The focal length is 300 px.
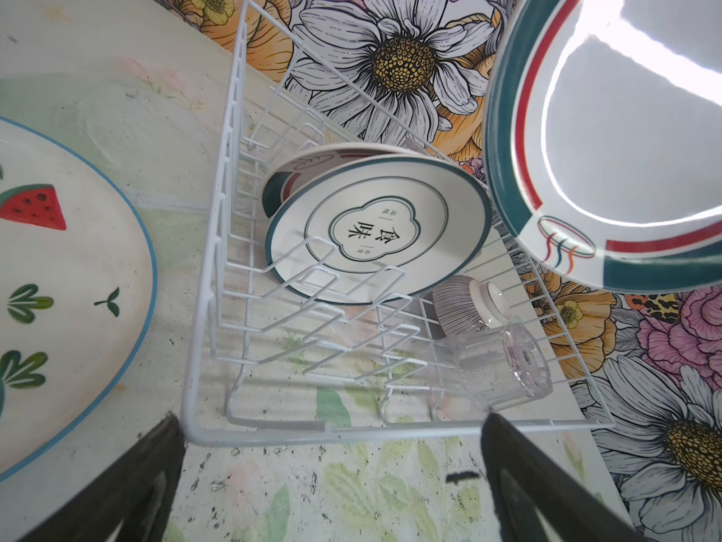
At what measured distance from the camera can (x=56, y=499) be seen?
13.8 cm

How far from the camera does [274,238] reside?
23.3 centimetres

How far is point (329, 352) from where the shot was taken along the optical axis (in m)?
0.292

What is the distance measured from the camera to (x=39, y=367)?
0.146 meters

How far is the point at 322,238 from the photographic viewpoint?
0.245 m

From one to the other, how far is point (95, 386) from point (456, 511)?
0.325 m

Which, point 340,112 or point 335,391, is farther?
point 340,112

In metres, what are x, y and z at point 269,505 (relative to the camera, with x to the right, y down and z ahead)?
(-0.062, 0.145, 0.202)

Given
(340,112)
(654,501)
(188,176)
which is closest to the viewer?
(188,176)

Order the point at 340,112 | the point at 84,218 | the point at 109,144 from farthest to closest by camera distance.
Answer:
the point at 340,112 → the point at 109,144 → the point at 84,218

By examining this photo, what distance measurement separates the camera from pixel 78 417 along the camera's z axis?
14.5 cm

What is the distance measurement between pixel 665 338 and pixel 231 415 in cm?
80.6

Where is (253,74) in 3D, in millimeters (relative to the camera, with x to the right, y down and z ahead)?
(-157, -267, 421)

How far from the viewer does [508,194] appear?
0.603 ft

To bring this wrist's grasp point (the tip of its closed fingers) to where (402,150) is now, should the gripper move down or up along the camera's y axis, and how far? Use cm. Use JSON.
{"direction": "up", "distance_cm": 12.0}

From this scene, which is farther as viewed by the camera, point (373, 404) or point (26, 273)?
point (373, 404)

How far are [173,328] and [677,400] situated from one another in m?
0.841

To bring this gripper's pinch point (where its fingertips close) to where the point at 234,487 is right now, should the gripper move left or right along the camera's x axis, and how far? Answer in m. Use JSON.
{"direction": "left", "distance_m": 0.072}

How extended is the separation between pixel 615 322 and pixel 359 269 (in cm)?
69.5

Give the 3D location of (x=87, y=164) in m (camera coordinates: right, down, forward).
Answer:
(-0.188, -0.068, 0.191)

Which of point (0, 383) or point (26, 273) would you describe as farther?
point (26, 273)

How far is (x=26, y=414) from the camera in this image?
138 millimetres

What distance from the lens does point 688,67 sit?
0.558ft

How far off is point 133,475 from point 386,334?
293mm

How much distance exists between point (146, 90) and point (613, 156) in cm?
38.9

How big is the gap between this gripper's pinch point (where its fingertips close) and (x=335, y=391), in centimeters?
19.0

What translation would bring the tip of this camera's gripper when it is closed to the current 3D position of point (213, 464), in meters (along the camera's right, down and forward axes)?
(-0.085, 0.067, 0.094)
